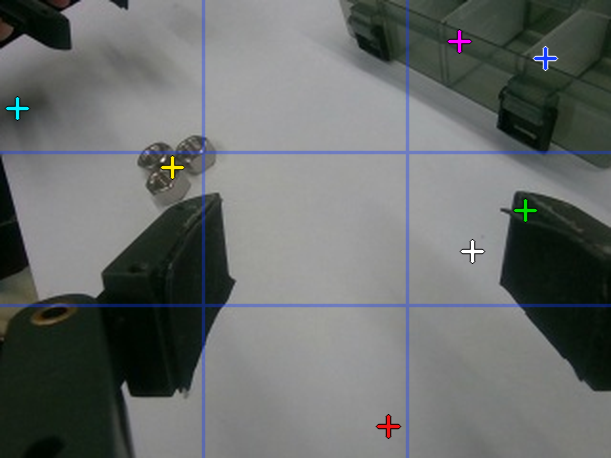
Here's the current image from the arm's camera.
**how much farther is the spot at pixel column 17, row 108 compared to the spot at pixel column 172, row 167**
14.0 cm

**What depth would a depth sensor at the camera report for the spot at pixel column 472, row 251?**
17.3 cm

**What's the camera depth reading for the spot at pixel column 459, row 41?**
19.4 cm

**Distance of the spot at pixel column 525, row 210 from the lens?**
8.9 cm

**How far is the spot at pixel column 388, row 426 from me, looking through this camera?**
14.8 cm

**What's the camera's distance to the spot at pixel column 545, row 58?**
17.5 cm

